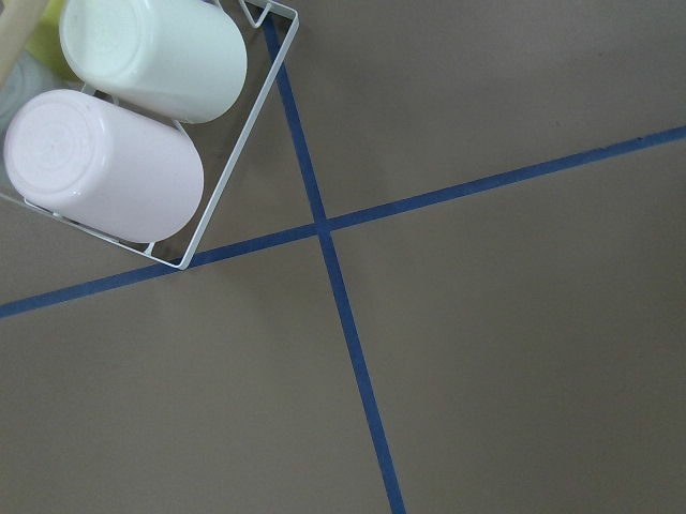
camera range to pixel [42, 396]:
37.0 cm
pixel [635, 243] range from camera:
38.8 cm
Distance (pixel [327, 171], pixel [362, 362]):
15.1 cm
distance between pixel [42, 396] and pixel [251, 181]:
22.4 cm
spatial distance pixel [326, 392] to pixel [635, 243]:
26.5 cm
